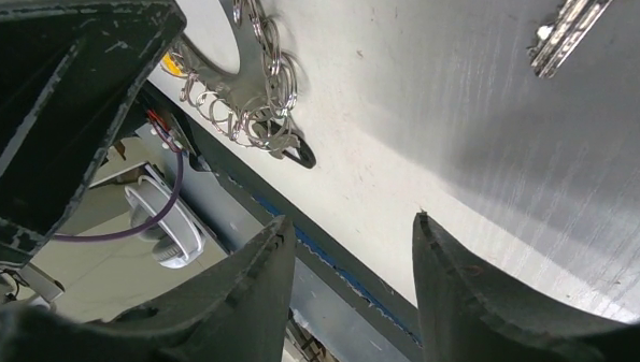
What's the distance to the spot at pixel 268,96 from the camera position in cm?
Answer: 21.6 cm
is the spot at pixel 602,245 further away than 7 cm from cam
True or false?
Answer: true
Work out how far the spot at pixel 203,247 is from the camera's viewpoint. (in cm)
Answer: 88.4 cm
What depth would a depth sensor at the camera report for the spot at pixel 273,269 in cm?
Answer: 10.9 cm
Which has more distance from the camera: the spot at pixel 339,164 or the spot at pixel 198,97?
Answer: the spot at pixel 198,97
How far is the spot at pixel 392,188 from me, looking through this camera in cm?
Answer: 19.3 cm
